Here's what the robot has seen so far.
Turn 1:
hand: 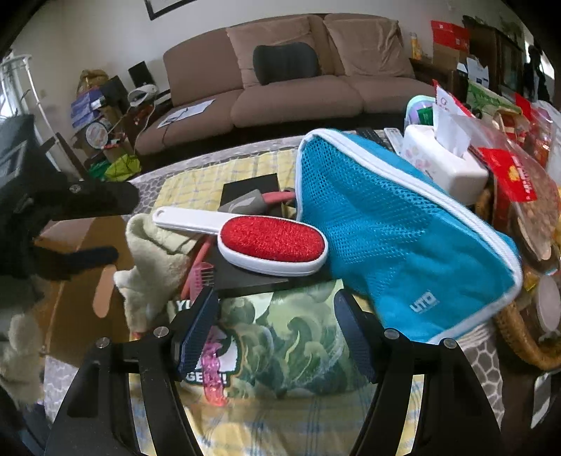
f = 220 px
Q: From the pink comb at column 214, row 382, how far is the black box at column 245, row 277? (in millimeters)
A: 125 mm
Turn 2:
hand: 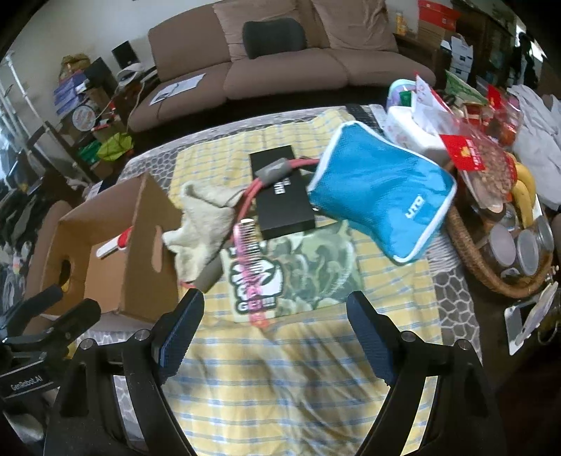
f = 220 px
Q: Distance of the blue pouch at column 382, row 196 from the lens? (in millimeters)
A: 311 mm
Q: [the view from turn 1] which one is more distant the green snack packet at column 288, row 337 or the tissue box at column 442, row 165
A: the tissue box
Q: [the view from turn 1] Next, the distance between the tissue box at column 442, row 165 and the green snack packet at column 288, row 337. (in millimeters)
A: 354 mm
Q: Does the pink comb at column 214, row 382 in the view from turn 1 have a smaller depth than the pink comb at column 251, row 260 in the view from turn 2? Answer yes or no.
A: yes
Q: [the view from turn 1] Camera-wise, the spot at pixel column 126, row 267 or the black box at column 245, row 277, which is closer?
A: the black box at column 245, row 277
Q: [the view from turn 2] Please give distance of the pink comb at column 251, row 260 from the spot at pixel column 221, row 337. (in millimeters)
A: 124 mm
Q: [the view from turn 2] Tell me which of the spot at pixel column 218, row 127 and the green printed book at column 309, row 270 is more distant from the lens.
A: the spot at pixel column 218, row 127
